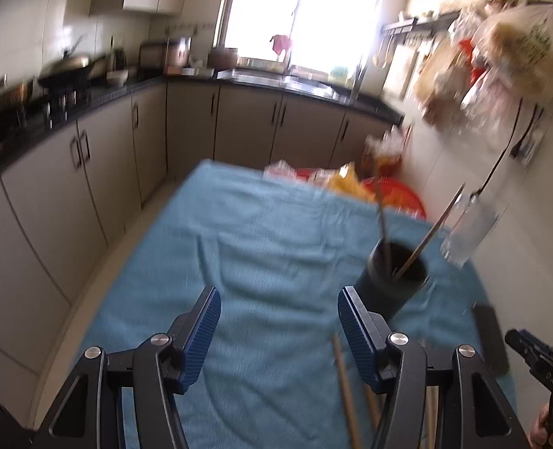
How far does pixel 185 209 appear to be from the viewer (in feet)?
1.345

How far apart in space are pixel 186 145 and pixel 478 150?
1.588 meters

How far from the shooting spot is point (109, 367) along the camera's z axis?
0.059 meters

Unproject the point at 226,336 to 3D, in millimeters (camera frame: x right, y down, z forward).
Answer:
(-58, 131, 260)

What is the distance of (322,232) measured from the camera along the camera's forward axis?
0.439 m

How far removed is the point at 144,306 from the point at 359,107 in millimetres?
1383

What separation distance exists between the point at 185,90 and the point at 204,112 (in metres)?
0.187

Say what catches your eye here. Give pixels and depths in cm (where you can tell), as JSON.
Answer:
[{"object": "dark round utensil holder", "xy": [395, 277]}, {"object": "red basin", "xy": [393, 198], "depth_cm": 91.8}, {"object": "blue cloth", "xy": [265, 249], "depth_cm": 37.9}]

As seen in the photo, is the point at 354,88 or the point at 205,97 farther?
the point at 354,88

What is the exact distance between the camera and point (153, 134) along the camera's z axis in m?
1.276

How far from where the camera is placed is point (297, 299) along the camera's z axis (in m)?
0.322

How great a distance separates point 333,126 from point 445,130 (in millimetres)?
670

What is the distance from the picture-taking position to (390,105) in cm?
137.8

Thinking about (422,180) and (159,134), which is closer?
(422,180)

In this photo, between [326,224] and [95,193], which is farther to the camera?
[95,193]

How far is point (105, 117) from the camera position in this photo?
2.600 feet

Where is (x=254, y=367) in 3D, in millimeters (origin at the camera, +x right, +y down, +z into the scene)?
(-25, 160, 239)

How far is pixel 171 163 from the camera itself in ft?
5.214
